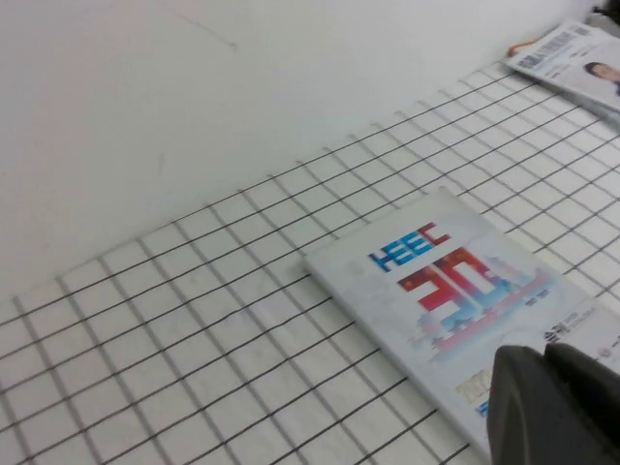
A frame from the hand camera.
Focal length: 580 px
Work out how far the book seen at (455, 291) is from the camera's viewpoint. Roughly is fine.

25 in

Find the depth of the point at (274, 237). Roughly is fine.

27 in

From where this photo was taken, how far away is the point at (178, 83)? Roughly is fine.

24 in

